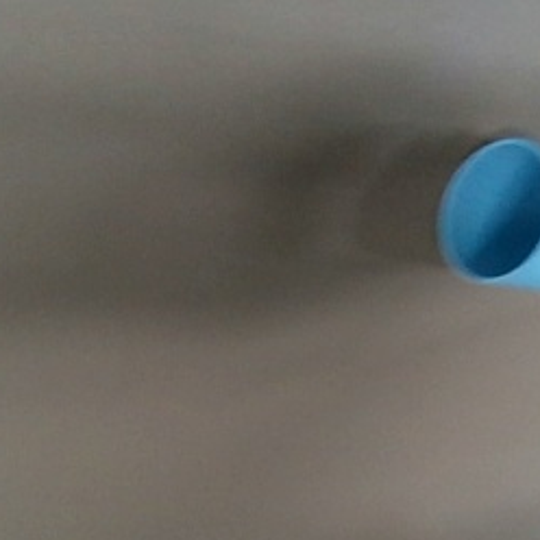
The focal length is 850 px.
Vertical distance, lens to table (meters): 0.374
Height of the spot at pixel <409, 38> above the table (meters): 0.000
